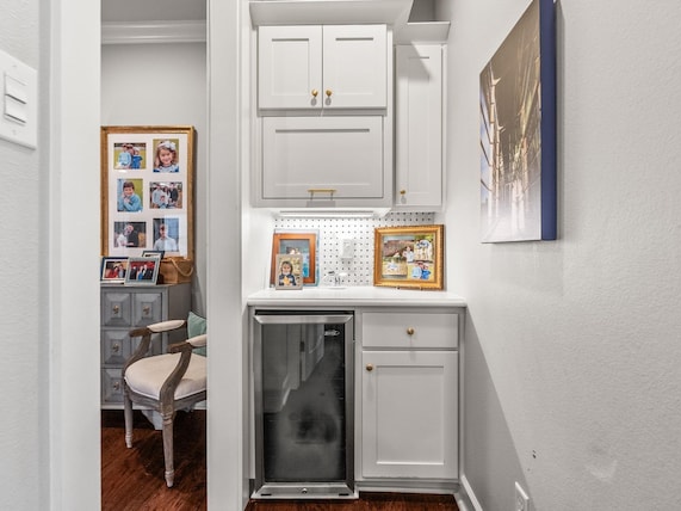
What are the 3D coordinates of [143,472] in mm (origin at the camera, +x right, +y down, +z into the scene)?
(-1047, 1152, 2094)

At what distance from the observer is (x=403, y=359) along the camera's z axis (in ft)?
6.00

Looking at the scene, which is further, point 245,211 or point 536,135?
point 245,211

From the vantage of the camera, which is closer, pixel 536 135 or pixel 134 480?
pixel 536 135

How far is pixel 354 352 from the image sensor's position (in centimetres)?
184

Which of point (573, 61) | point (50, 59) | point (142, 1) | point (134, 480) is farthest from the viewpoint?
point (142, 1)

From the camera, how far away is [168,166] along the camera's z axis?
289cm

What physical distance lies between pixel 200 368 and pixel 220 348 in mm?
642

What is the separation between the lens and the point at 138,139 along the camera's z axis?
2.89 meters

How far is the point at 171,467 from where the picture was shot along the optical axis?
1.95 meters

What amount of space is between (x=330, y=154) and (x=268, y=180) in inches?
13.8

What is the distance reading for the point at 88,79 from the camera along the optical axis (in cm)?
74

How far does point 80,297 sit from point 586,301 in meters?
1.03

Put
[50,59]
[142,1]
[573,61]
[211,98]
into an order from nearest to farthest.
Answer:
[50,59] → [573,61] → [211,98] → [142,1]

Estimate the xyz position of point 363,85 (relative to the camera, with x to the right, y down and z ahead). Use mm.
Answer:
(117, -874, 2013)

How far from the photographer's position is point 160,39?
289cm

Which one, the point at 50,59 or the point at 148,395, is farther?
the point at 148,395

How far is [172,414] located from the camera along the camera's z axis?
1.95 m

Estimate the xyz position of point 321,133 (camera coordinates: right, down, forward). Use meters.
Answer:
(-0.10, -0.63, 2.03)

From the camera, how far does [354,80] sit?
2.01 meters

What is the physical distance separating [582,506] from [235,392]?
4.30 feet

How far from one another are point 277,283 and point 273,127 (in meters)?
0.86

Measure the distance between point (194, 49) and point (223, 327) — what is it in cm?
227
